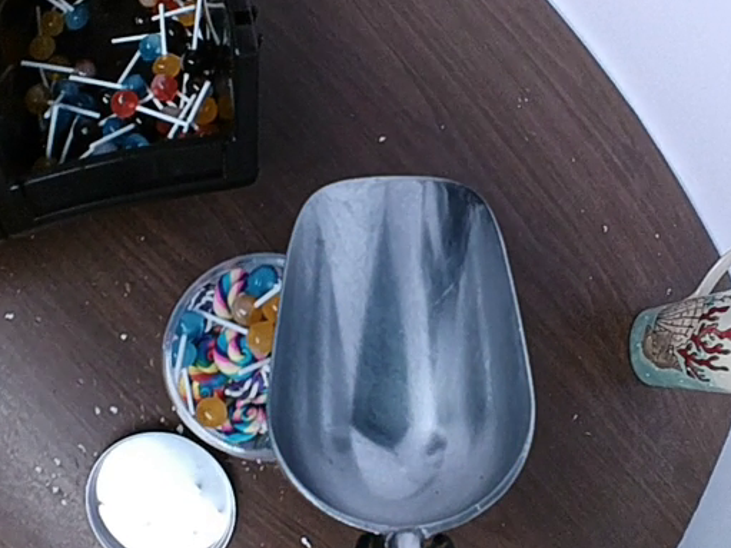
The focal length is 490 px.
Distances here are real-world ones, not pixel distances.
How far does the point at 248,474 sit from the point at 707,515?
1.698ft

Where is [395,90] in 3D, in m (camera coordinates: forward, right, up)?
(0.345, 0.021, 0.137)

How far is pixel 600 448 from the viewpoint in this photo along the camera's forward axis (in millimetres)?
366

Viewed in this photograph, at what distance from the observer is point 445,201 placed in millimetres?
136

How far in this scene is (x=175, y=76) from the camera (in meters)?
0.222

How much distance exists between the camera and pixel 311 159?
31.2 cm

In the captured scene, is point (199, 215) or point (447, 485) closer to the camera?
point (447, 485)

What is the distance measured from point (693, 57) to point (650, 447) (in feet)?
1.296

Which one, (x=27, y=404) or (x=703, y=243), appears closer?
(x=27, y=404)

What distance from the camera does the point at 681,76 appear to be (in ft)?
1.323

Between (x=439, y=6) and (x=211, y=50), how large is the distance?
9.63 inches

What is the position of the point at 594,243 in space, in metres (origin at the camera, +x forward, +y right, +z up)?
(0.398, 0.202, 0.028)

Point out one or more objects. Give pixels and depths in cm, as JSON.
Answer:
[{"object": "patterned mug", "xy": [715, 338], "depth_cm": 30.4}, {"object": "empty metal scoop", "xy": [396, 354], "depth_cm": 12.3}]

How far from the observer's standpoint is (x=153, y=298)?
262 mm

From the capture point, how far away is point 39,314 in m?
0.235

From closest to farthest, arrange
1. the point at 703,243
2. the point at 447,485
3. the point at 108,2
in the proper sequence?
the point at 447,485
the point at 108,2
the point at 703,243

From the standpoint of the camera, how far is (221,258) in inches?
11.09

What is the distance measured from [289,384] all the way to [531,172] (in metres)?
0.332
